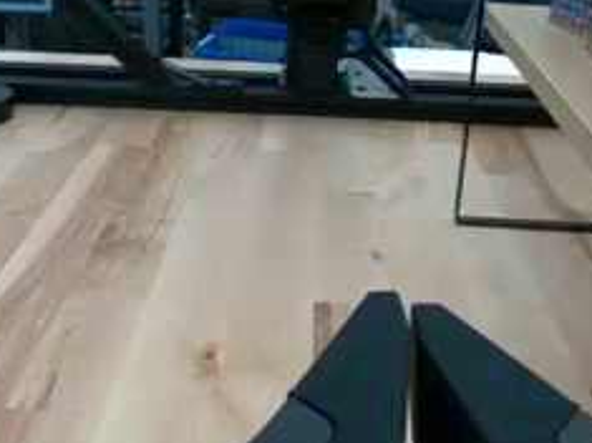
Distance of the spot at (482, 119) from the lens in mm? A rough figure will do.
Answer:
750 mm
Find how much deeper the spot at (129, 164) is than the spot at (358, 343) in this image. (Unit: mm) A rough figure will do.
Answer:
535 mm
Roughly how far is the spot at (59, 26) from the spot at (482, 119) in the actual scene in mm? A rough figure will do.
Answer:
2320 mm
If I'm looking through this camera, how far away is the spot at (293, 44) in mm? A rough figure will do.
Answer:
733 mm
